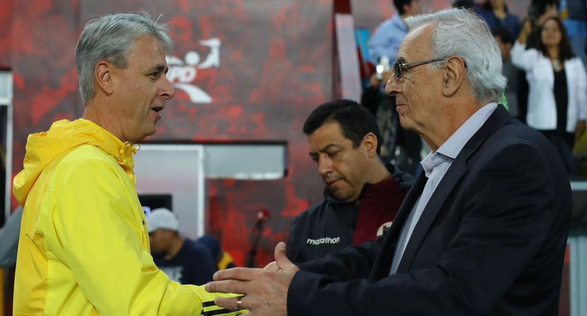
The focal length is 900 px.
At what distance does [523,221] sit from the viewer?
96.1 inches

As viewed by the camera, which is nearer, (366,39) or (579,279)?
(579,279)

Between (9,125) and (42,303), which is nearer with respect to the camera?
(42,303)

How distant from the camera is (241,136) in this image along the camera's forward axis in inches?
410

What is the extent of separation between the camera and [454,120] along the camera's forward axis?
9.48 ft

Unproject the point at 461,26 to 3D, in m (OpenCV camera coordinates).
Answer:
(0.54, -0.43, 2.91)

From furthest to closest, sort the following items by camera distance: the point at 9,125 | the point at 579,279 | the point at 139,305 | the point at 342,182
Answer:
the point at 9,125
the point at 579,279
the point at 342,182
the point at 139,305

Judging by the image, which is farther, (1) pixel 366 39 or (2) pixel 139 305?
(1) pixel 366 39

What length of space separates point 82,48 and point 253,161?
749 cm

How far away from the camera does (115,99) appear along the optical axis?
3.05 m

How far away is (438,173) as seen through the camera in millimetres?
2896

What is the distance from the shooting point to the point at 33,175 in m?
2.92

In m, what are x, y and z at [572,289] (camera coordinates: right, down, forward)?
(2.35, 1.11, 7.59)

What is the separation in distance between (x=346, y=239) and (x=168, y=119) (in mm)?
6275

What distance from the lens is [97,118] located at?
10.0 feet

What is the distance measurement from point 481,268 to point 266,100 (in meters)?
8.14

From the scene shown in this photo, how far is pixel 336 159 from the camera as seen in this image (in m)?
4.61

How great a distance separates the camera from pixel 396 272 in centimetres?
275

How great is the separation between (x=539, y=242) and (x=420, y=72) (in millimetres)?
752

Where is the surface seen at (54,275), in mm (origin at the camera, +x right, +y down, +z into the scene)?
(-717, 351, 2707)

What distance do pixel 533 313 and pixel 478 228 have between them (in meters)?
0.29

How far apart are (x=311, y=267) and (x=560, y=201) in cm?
86

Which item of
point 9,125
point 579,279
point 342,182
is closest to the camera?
point 342,182
